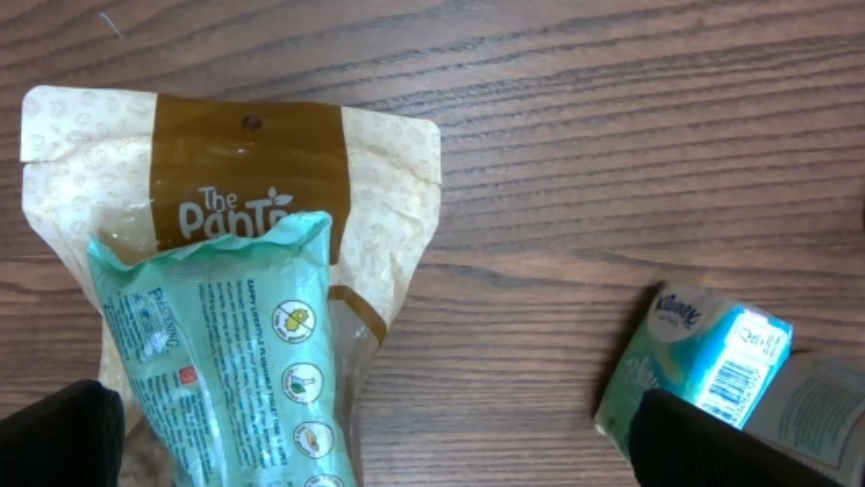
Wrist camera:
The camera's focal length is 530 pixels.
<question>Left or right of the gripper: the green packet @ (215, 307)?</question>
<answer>Left</answer>
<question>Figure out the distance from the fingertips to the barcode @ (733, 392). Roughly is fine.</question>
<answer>16 centimeters</answer>
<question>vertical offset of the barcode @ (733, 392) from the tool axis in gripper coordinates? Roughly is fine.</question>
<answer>Down by 7 centimeters</answer>
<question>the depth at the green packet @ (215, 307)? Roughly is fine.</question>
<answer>16 centimeters</answer>
